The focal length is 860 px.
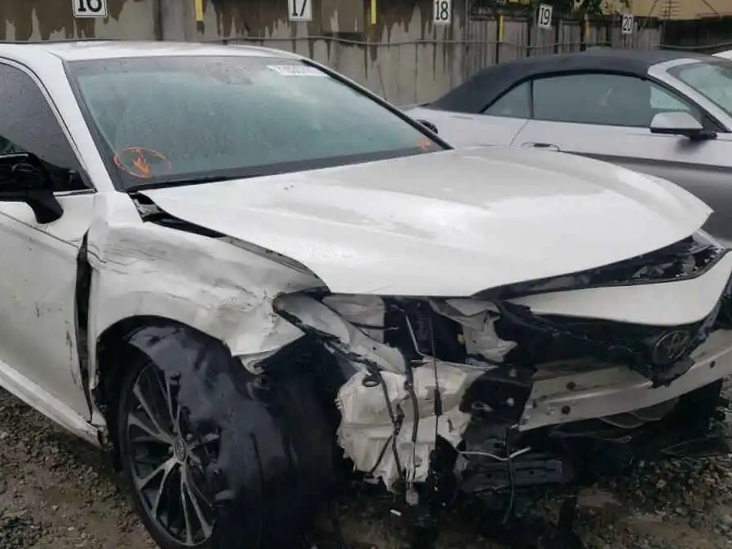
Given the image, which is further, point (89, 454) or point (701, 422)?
point (89, 454)

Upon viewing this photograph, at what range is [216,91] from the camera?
10.9ft

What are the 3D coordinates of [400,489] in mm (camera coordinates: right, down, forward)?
(88, 554, 2212)

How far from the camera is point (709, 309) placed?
2.43 meters

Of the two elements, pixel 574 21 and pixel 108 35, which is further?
pixel 574 21

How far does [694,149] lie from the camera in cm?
501

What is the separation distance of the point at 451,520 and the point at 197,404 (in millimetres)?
997

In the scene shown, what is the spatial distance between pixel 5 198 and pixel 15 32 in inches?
273

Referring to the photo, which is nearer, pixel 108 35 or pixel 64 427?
pixel 64 427

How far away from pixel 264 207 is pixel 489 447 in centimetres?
95

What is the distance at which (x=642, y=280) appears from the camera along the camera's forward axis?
2399mm

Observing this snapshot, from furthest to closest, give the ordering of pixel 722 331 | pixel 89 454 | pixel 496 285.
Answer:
pixel 89 454, pixel 722 331, pixel 496 285

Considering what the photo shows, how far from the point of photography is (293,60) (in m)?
3.93

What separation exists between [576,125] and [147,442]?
3.91 metres

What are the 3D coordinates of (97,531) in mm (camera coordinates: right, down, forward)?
(-910, 872, 2863)

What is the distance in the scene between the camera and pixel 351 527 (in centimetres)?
248

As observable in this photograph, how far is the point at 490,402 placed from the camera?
2180 millimetres

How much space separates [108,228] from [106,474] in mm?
1128

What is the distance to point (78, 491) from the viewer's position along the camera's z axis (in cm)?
311

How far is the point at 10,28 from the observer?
8.74 m

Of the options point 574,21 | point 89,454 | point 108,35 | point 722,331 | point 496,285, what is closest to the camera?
point 496,285

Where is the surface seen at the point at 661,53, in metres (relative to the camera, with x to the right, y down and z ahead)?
(1.89, -1.42, 5.61)

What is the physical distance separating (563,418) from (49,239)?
173cm
